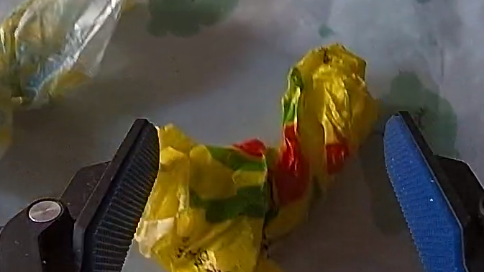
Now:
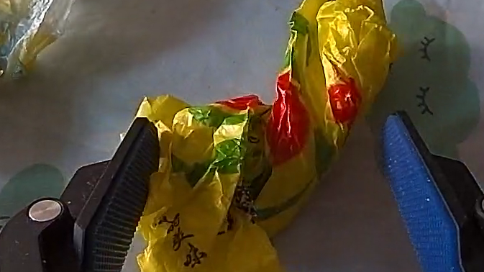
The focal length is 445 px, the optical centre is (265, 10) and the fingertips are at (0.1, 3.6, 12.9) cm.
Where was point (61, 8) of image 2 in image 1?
[94, 51]
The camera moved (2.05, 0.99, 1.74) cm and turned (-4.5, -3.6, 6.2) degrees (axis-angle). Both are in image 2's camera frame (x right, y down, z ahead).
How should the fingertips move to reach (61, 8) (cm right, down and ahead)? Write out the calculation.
In image 1: (94, 51)
Lens distortion: too large to triangulate
Estimated depth ≈ 15.3 cm
Right of the camera ≈ -7.6 cm
Down from the camera ≈ -0.1 cm
From the fingertips = (right, down, depth) - fingertips = (-7.6, -0.1, 15.3) - (0.1, 3.6, 12.9) = (-7.7, -3.7, 2.4) cm
Between the fingers? no
